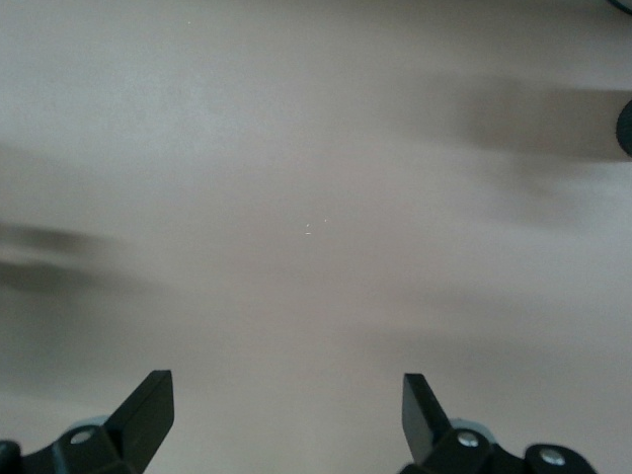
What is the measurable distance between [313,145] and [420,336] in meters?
0.33

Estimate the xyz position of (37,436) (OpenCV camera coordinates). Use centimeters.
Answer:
(-46.9, 33.6, 65.4)

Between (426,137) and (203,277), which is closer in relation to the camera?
(426,137)

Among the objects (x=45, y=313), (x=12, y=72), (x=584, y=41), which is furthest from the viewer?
(x=45, y=313)

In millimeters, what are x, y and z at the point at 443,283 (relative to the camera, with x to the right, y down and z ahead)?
(191, 69, 588)

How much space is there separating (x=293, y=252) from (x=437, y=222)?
218mm

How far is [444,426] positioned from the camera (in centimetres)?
11.4

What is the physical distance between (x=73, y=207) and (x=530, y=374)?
2.464 ft

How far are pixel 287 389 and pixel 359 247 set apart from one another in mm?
255

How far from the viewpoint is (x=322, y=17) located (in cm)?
54.6

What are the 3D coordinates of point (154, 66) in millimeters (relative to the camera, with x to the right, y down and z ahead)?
(-233, -246, 565)

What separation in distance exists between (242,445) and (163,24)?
658mm

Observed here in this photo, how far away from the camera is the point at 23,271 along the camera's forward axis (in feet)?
2.02

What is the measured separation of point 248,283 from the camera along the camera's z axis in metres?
0.60

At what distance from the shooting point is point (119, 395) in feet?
2.09

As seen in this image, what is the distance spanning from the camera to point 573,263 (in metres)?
0.57

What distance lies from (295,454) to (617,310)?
54.9 cm

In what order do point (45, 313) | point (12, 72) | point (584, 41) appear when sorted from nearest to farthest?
point (584, 41)
point (12, 72)
point (45, 313)

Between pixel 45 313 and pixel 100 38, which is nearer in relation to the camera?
pixel 100 38

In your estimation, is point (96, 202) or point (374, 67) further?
point (96, 202)

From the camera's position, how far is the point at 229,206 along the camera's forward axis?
0.59m

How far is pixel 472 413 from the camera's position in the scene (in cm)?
61.3

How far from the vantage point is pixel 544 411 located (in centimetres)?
60.8
